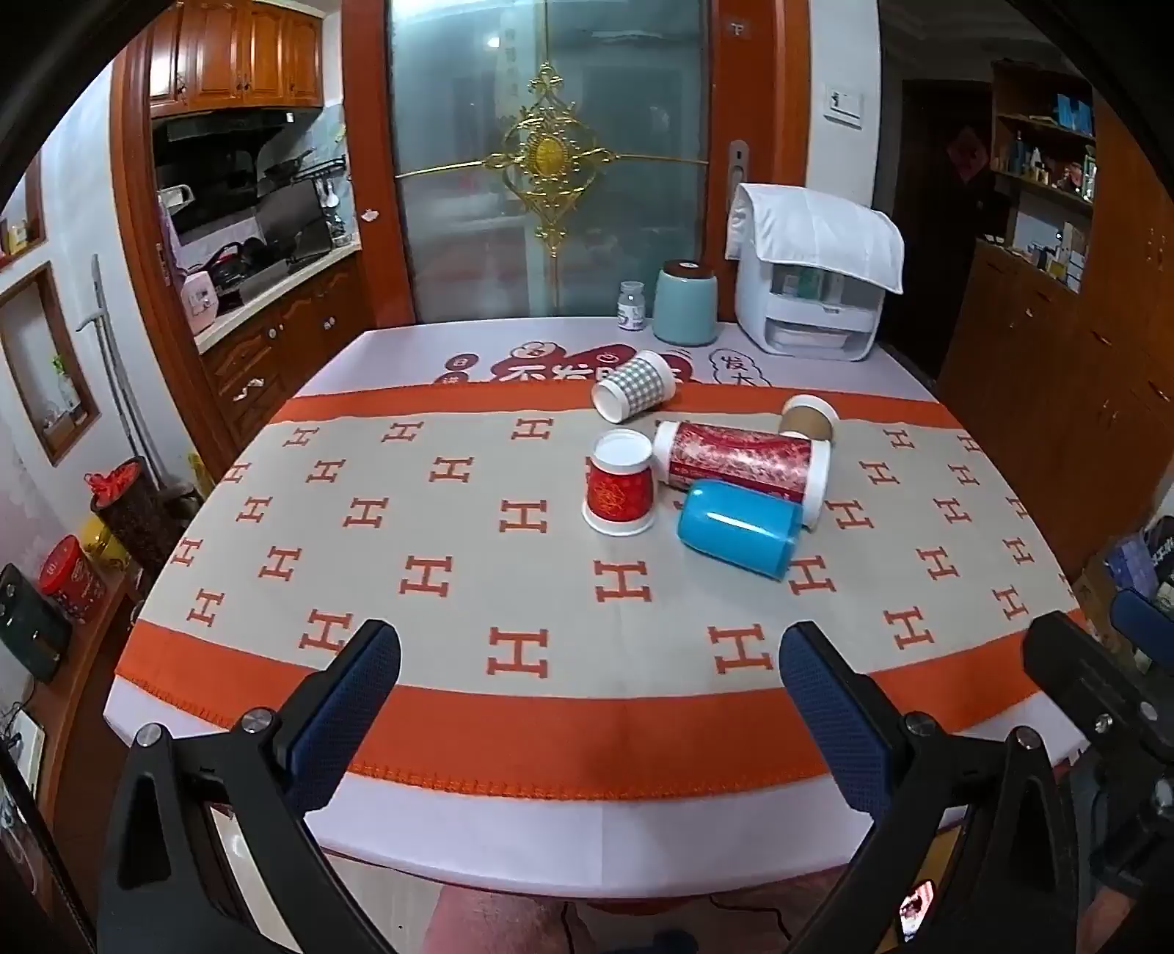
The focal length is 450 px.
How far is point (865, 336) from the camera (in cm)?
68.6
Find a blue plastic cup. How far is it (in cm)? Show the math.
Pixel: (748, 528)
Edges: (727, 561), (751, 490)
Span in pixels = √((751 - 727)² + (561 - 490)²) = 75 px
True span ≈ 6.5 cm
Distance from the camera = focal length · true span / span in pixels = 450 · 6.5 / 75 = 39.0 cm
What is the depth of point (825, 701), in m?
0.085
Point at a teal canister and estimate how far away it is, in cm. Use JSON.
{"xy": [687, 286], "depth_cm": 66.5}
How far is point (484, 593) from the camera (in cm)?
37.3
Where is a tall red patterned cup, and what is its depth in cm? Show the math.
Pixel: (617, 505)
Edges: (618, 428), (618, 536)
Span in pixels = 536 - 428 = 108 px
True span ≈ 9.8 cm
Distance from the camera = focal length · true span / span in pixels = 450 · 9.8 / 108 = 40.8 cm
